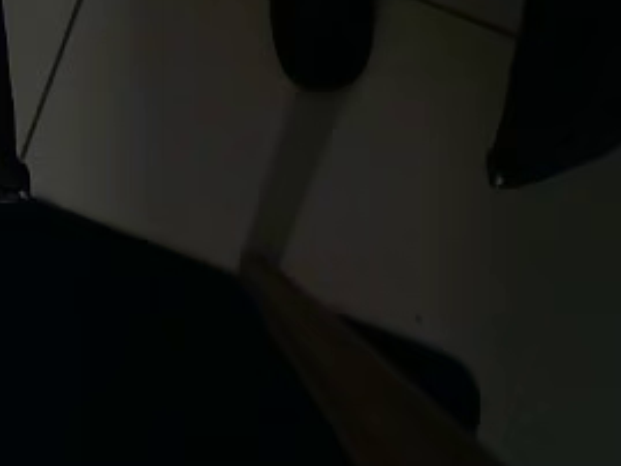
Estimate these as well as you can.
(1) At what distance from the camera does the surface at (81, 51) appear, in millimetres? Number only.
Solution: 659
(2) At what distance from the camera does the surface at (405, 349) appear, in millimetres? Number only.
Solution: 699
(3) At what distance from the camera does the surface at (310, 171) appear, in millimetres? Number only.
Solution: 680
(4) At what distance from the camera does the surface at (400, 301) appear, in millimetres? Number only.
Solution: 694
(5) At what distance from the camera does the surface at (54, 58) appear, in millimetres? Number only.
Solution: 658
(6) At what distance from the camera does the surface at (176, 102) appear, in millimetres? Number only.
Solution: 668
